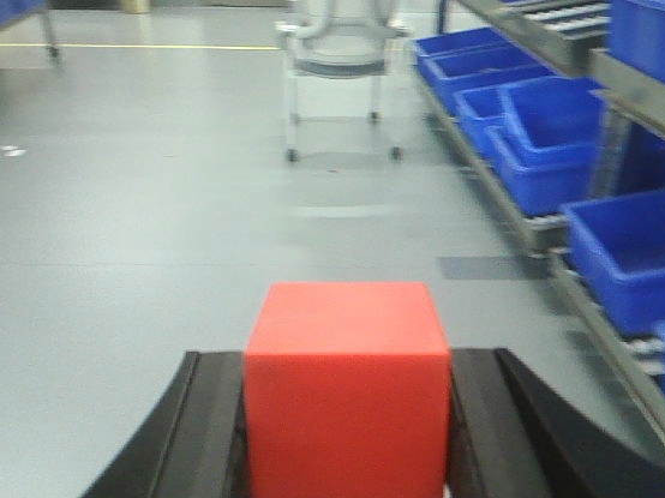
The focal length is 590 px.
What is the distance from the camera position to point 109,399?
4.726ft

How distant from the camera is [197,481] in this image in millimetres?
84

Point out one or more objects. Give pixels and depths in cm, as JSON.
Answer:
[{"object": "red block", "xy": [348, 399], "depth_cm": 10.2}]

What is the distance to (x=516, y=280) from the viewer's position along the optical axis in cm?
183.6

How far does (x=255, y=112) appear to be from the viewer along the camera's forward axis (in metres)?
3.101

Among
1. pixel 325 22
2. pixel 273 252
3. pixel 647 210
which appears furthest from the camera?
pixel 325 22

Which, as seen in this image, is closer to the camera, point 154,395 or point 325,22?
point 154,395

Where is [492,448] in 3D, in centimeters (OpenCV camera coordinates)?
(2.4, 3.0, 9.1)

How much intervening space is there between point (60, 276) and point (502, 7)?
1.571 metres

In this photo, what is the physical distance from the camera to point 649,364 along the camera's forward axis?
1.247m

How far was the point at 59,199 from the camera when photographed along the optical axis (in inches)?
91.08

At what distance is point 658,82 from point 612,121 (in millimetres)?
428

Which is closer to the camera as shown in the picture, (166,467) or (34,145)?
(166,467)

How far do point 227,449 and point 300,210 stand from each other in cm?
213.0

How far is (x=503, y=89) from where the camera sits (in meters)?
1.802

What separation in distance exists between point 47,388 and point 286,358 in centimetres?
156.4

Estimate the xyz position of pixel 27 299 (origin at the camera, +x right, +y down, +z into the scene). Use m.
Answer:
(-0.886, 0.145, 1.778)

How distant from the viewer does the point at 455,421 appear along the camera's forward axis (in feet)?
0.334
